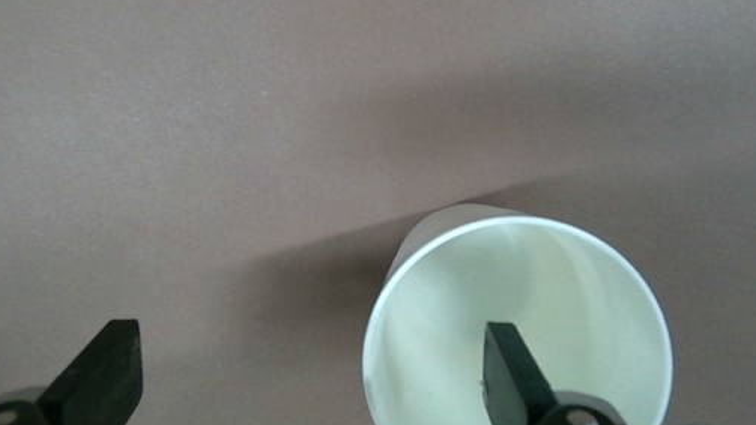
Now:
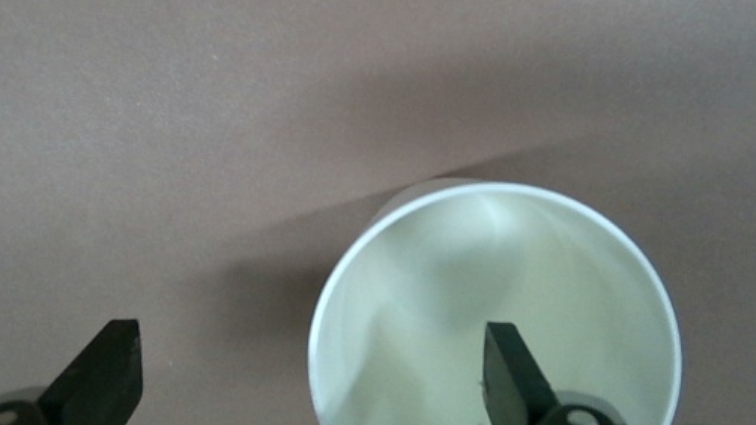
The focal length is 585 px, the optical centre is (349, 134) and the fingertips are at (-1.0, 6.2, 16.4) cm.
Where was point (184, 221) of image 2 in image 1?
[234, 238]
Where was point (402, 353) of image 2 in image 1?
[431, 359]
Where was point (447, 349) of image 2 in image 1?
[467, 356]
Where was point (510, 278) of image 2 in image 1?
[524, 295]
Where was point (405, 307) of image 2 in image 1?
[432, 320]
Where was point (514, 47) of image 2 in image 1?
[524, 71]
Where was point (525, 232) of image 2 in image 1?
[539, 253]
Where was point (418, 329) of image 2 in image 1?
[443, 338]
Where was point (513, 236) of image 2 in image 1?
[528, 259]
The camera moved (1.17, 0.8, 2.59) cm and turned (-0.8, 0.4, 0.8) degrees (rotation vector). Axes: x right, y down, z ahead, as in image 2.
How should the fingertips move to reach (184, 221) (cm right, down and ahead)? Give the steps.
Match in image 1: (234, 238)
Lens distortion: small
With the camera's turn undone = (234, 238) rotated by (0.8, -0.4, -0.8) degrees = (231, 231)
Shift in x = 231 − 184 = 47 px
Pixels from centre = 231 − 349 = -118 px
Depth = (focal length × move right − pixels from centre × move ahead) ÷ shift = (585 × 1.17 − (-118) × 2.59) ÷ 47 = (684.45 − (-305.62)) ÷ 47 = 990.07 ÷ 47 = 21.1 cm
Right of the camera = (x − centre x) × depth ÷ focal length = (184 − 349) × 21.1 ÷ 585 = -6.0 cm
Down from the camera = (y − centre y) × depth ÷ focal length = (221 − 134) × 21.1 ÷ 585 = 3.1 cm
From the fingertips = (right, down, depth) − fingertips = (-6.0, 3.1, 21.1) − (-1.0, 6.2, 16.4) = (-5.0, -3.1, 4.7) cm
Between the fingers? no
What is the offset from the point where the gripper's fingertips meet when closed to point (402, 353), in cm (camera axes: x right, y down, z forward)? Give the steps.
Match in image 1: (431, 359)
Lens distortion: small
With the camera's turn undone = (431, 359) rotated by (0.8, -0.4, -0.8) degrees = (429, 348)
Shift in x = 429 − 402 = 27 px
Pixels from centre = 429 − 349 = 80 px
Depth = (focal length × move right − pixels from centre × move ahead) ÷ shift = (585 × 1.17 − 80 × 2.59) ÷ 27 = (684.45 − 207.2) ÷ 27 = 477.25 ÷ 27 = 17.7 cm
Right of the camera = (x − centre x) × depth ÷ focal length = (402 − 349) × 17.7 ÷ 585 = 1.6 cm
Down from the camera = (y − centre y) × depth ÷ focal length = (353 − 134) × 17.7 ÷ 585 = 6.6 cm
From the fingertips = (right, down, depth) − fingertips = (1.6, 6.6, 17.7) − (-1.0, 6.2, 16.4) = (2.6, 0.4, 1.3) cm
Between the fingers? maybe
